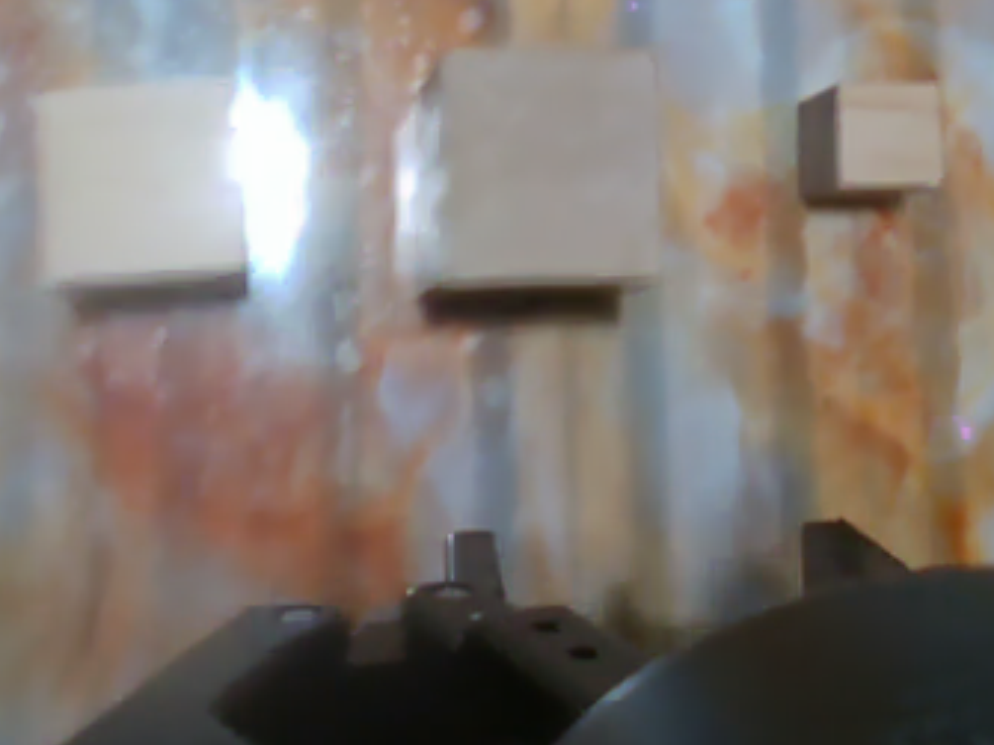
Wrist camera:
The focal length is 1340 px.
Prompt: Is the small block at (870,143)'s width under 4 inches? Write 1 for yes and 0 for no.
Response: 1

Prompt: Tell me the width of the medium cube at (140,188) in the real world. Measure in inches.
Response: 2.0 inches

Prompt: Determine the distance from the medium cube at (140,188) to the largest cube at (541,173). Measure in inches.
Response: 4.0 inches

